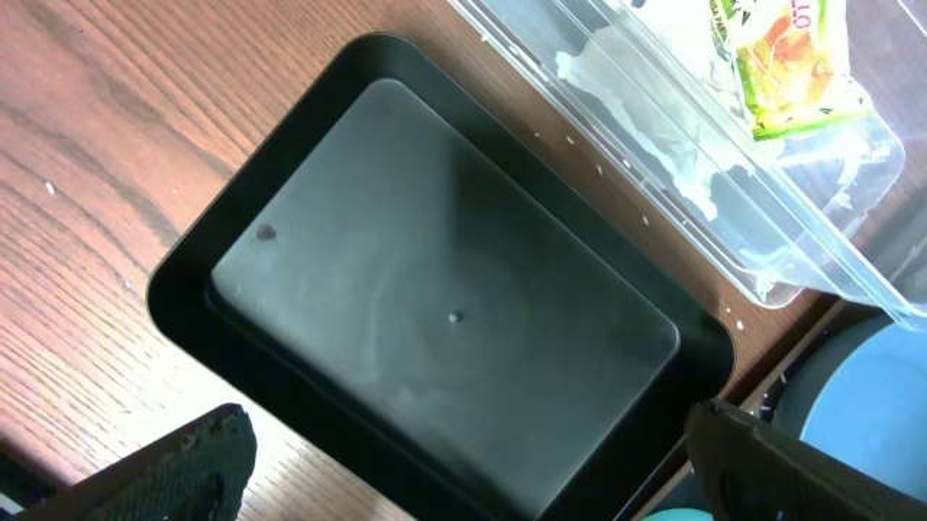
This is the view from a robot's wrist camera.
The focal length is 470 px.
In the picture from the camera on the wrist, what's the up/down difference between the snack wrapper located at (779, 36) and the gripper's direction line?
a: 71 mm up b: 71 mm down
a: 71 mm up
Question for the scene: gripper goes 410 mm ahead in its facing direction — is the snack wrapper located at (779, 36) still beyond it?
a: Yes b: No
b: No
Which direction, left or right, aligns the end effector with the snack wrapper located at (779, 36)?
a: right b: left
a: right
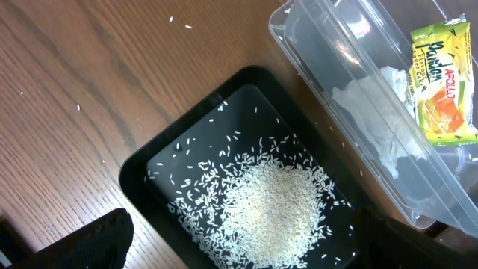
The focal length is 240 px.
In the picture from the camera on the wrist, what's the up/down difference between the snack wrapper and the gripper's direction line?
18 mm up.
Question for the scene: gripper goes 110 mm ahead in its facing direction — is the snack wrapper still beyond it?
a: Yes b: No
a: Yes
Which direction, left or right, aligns the end effector with the snack wrapper?
a: left b: right
b: right
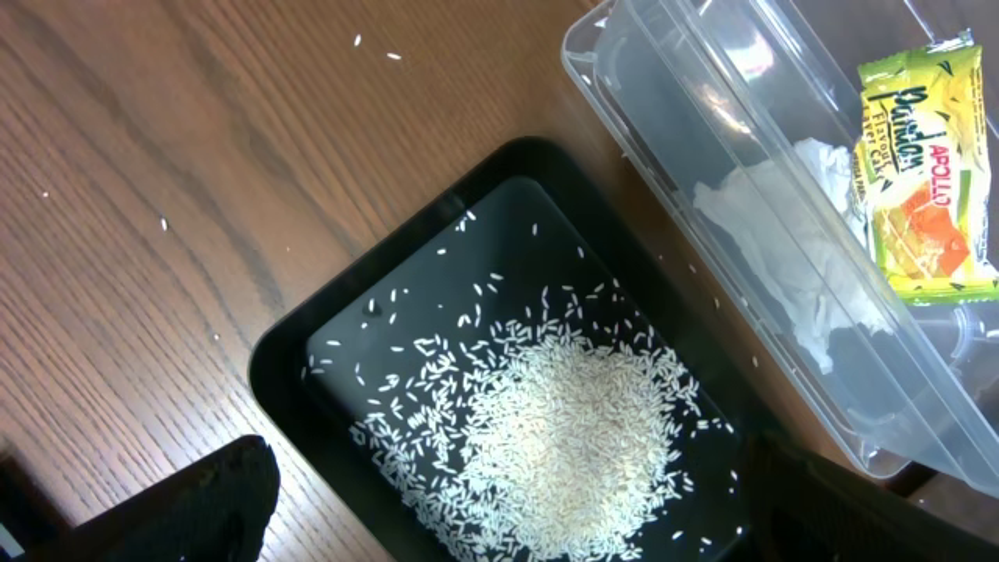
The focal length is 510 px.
In the picture from the camera on the wrist, what's the up/down difference between the snack wrapper and the gripper's direction line?
19 mm up.
Question for the scene: gripper goes 400 mm ahead in its facing direction — is the snack wrapper still beyond it?
a: No b: Yes
a: No
Which direction, left or right, aligns the end effector with the snack wrapper?
a: right b: left
a: right
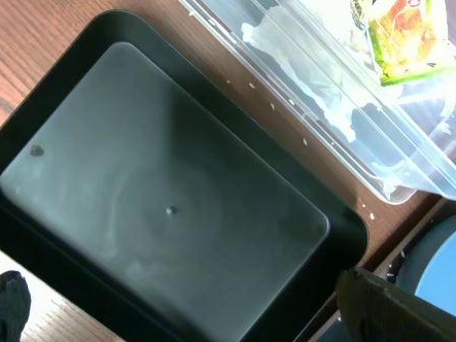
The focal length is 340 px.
In the picture from the camera on the wrist, what's the up/down difference between the snack wrapper and the gripper's direction line?
a: 71 mm down b: 71 mm up
b: 71 mm up
Question for the scene: gripper goes 300 mm ahead in its facing direction — is the snack wrapper still beyond it?
a: No b: Yes
a: No
Which direction, left or right, aligns the end effector with the snack wrapper?
a: right b: left
a: right
